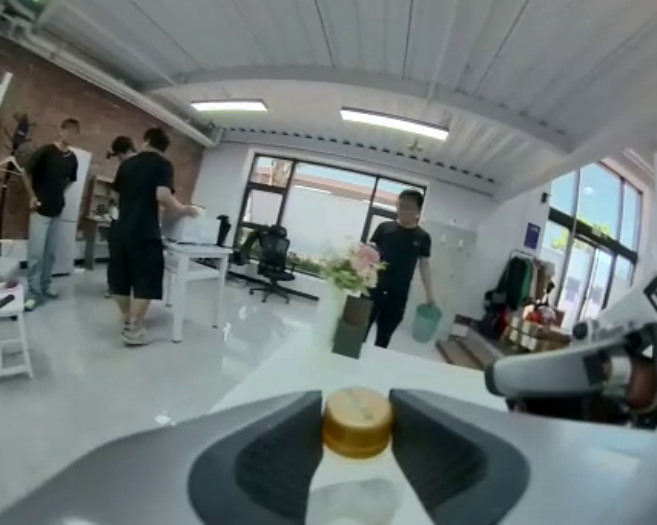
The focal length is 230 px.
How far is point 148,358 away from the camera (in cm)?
135.8

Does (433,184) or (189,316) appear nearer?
(189,316)

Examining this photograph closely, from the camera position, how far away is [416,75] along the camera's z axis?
182.0cm

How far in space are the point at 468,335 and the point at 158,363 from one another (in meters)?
4.089

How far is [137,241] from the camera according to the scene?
1.385m

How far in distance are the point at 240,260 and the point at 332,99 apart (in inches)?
110.55

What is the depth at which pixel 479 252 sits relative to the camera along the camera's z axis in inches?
137.07

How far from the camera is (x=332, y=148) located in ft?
12.830

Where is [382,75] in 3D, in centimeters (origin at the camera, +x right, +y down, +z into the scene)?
(50.3, -188.9, 194.3)

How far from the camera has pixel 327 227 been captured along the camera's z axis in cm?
434.9

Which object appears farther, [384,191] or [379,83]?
[384,191]

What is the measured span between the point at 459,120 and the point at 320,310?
2.871m

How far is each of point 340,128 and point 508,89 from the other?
242.8 centimetres

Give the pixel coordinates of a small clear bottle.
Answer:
(356, 488)

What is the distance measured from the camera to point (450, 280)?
10.721 ft

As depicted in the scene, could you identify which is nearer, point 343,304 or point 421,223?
point 343,304

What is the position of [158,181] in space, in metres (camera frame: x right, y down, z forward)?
(-1.197, -0.571, 1.421)

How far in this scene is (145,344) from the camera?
4.898 feet
